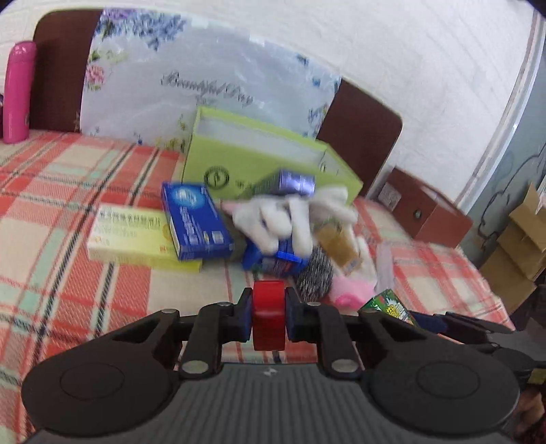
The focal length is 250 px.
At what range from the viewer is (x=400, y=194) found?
0.585 metres

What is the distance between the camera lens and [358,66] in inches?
17.21

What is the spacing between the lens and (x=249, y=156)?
32.5 cm

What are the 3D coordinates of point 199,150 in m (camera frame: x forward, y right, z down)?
(0.306, -0.090, -0.103)

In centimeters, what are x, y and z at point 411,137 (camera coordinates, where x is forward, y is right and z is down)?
(57.9, 38.5, -25.3)

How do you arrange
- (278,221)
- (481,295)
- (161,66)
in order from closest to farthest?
(278,221) < (161,66) < (481,295)

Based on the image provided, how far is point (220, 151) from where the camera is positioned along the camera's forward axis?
0.313m

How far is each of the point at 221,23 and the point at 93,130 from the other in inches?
12.37

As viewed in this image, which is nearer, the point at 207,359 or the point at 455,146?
the point at 207,359

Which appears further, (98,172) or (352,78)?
(352,78)

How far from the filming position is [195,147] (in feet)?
0.989

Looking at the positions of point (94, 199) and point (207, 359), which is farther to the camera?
point (94, 199)

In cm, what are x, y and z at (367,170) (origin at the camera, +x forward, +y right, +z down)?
(58.6, 24.4, -15.0)

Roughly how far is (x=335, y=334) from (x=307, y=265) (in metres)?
0.198

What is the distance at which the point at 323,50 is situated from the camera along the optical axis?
405 millimetres

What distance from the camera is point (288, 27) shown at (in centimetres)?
36.4

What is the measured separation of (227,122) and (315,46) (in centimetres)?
23.8

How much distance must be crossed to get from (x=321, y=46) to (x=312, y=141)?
0.676ft

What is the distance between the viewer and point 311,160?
0.519 meters

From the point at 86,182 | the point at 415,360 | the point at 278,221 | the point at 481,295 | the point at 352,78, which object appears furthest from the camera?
the point at 481,295

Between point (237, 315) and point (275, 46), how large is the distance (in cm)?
45.7

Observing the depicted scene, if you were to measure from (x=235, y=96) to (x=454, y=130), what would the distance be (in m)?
0.658

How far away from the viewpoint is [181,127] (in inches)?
16.93
